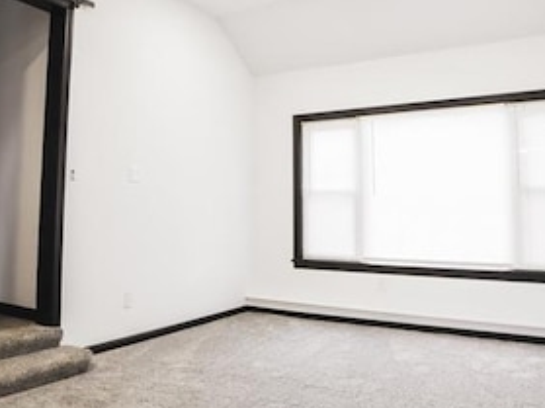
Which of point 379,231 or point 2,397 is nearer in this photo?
point 2,397

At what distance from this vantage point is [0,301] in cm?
384

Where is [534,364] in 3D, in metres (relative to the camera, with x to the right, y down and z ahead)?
(1.70, 1.04, 3.75)

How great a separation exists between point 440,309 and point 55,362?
3.24 m

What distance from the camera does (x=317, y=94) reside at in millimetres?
5353

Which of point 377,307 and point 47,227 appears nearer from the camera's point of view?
point 47,227

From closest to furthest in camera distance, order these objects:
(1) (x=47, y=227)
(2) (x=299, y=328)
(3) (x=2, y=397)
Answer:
(3) (x=2, y=397)
(1) (x=47, y=227)
(2) (x=299, y=328)

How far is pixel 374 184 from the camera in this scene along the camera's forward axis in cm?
515

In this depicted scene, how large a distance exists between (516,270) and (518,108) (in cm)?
135

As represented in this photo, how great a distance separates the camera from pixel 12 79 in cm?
379

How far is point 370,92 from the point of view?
201 inches

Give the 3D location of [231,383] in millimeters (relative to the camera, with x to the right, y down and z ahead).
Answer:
(-256, 1021, 3064)

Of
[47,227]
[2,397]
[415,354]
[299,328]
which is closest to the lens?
[2,397]

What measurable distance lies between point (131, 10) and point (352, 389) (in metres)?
3.10

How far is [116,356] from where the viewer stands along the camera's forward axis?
3493 millimetres

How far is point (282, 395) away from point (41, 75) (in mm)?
2715

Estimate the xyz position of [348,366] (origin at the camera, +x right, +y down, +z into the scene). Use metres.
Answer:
(0.47, 1.04, 3.55)

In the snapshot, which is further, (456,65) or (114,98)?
(456,65)

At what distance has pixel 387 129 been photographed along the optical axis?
16.7 feet

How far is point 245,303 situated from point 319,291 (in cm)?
79

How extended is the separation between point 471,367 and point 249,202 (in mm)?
2695

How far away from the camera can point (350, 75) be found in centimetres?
521

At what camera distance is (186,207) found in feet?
14.8
